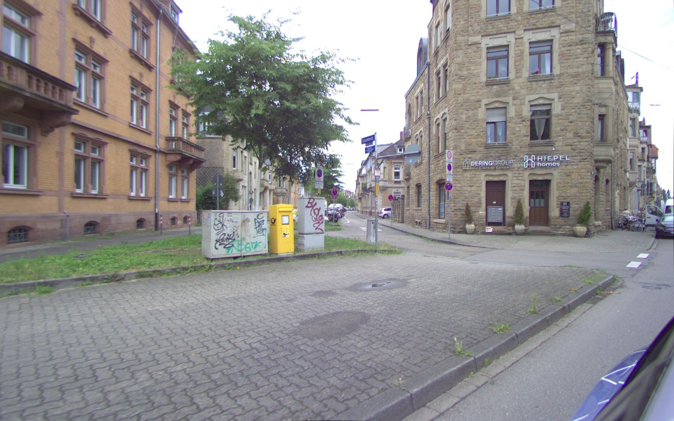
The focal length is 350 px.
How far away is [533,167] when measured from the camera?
19443mm

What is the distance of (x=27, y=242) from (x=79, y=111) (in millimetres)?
5783

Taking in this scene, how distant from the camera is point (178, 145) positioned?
21.9 meters

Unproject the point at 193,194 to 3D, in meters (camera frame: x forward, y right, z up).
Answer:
(31.07, -12.39, 1.06)

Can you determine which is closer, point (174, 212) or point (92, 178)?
point (92, 178)

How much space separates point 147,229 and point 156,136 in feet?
17.9

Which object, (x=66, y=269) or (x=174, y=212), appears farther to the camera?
(x=174, y=212)

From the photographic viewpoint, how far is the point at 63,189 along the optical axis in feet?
45.3

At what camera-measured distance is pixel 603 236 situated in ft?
60.2

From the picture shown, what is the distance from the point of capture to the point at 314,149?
48.1ft

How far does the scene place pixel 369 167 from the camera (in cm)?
6774

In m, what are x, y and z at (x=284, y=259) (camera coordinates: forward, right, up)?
(8.39, -1.17, -1.22)

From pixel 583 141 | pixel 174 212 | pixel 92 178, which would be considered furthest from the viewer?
pixel 174 212

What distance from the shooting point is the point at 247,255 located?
820cm

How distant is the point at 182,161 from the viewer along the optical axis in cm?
2383

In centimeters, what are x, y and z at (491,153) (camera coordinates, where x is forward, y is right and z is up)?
(2013, 918, 294)

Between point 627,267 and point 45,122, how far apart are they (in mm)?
18830

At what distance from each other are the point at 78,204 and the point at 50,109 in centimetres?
405

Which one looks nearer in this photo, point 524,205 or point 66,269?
point 66,269

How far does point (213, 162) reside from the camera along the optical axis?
36013 mm

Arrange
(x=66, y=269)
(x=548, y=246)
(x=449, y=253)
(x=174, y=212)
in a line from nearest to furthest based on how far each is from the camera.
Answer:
(x=66, y=269) < (x=449, y=253) < (x=548, y=246) < (x=174, y=212)

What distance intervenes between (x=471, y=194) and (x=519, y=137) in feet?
13.0

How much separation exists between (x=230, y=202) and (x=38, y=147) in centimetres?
2464
